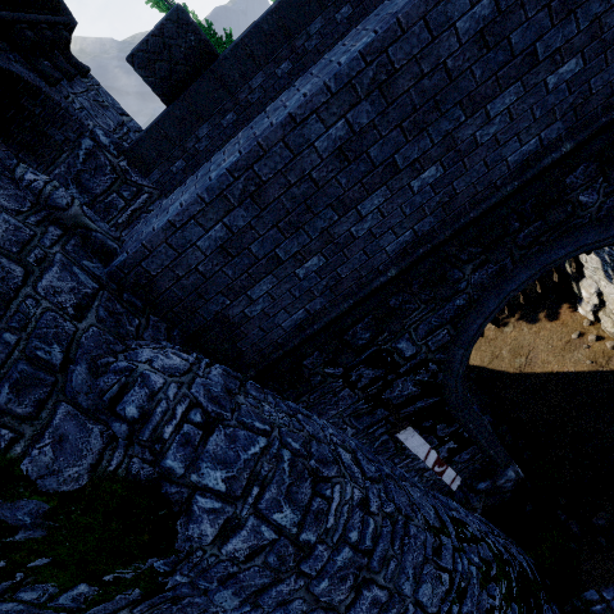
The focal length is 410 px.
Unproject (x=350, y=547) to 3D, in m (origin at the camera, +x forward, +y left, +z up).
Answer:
(4.84, -0.54, -2.97)

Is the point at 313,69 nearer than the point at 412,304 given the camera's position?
Yes

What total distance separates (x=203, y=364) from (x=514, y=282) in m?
5.23

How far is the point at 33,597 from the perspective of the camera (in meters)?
4.03

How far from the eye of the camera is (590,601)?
8.38m

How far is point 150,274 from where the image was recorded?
5.41 meters

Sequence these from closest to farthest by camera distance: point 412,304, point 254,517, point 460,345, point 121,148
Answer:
point 254,517 < point 412,304 < point 460,345 < point 121,148

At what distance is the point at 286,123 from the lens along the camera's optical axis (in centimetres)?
474

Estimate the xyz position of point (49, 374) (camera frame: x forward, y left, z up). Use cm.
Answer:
(361, 226, -61)

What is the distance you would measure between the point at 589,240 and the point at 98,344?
729 centimetres

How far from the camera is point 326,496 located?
473cm

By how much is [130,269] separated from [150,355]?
1449 mm

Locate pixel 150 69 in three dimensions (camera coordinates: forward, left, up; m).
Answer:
(7.88, 2.86, 4.31)

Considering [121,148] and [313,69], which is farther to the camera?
[121,148]

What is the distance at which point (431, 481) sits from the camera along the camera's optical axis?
1008 cm

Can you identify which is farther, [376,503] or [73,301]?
[376,503]

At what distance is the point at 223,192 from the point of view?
5019 mm

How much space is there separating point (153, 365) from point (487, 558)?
646cm

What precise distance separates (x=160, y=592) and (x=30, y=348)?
10.00 ft

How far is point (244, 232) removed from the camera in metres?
5.32

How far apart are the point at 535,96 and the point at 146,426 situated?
5735mm

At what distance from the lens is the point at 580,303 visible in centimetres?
1298

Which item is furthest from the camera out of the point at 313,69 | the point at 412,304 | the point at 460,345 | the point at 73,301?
the point at 460,345
